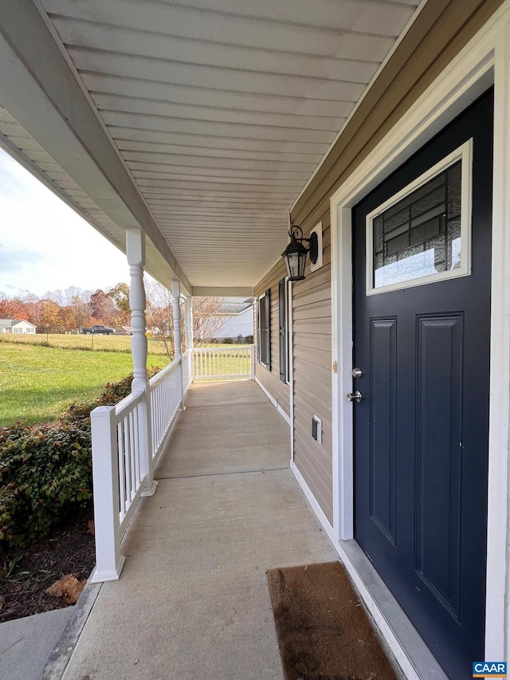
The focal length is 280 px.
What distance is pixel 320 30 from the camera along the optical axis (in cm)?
103

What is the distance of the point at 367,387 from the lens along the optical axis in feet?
5.18

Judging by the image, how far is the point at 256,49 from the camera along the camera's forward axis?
43.3 inches

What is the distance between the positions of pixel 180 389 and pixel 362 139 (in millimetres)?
4426

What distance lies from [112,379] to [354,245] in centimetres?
684

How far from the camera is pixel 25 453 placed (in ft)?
7.02

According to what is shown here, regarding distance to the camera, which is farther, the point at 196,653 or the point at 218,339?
the point at 218,339

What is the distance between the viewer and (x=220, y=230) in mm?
3227

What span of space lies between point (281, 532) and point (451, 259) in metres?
1.93

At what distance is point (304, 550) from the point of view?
1756 millimetres

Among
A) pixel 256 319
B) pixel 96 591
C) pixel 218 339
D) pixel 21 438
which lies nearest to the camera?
pixel 96 591

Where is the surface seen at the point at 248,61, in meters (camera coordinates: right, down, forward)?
(-0.03, -1.15, 1.15)

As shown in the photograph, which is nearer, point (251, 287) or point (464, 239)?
point (464, 239)

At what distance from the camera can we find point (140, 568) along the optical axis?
1.64m

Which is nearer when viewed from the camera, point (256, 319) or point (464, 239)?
point (464, 239)

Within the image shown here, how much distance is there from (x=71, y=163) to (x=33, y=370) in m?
6.51

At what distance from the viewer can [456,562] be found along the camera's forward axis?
99cm

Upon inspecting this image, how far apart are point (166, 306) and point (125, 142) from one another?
8.04 metres

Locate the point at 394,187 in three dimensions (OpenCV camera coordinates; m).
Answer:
(0.65, -0.71, 1.30)

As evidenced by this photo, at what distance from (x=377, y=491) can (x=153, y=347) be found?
29.1 ft

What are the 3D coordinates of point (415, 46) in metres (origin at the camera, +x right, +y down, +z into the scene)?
(0.59, -1.08, 1.02)

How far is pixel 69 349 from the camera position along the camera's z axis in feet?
25.3

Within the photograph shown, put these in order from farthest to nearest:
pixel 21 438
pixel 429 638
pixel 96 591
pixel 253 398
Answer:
pixel 253 398, pixel 21 438, pixel 96 591, pixel 429 638
